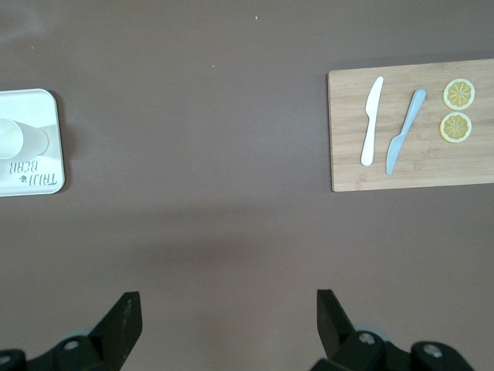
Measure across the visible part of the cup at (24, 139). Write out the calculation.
Physical size ≈ 6.5 cm
Edge pixels: (24, 124), (24, 158)
Size in the image = 158 - 124 = 34 px
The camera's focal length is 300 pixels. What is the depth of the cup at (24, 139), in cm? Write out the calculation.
Distance = focal length · physical size / size in the image = 300 · 6.5 / 34 = 57.4 cm
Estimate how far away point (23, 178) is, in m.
0.641
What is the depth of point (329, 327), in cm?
12.2
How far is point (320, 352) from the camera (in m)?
0.643
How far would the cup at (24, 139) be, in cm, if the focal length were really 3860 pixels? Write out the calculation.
Distance = focal length · physical size / size in the image = 3860 · 6.5 / 34 = 737.9 cm
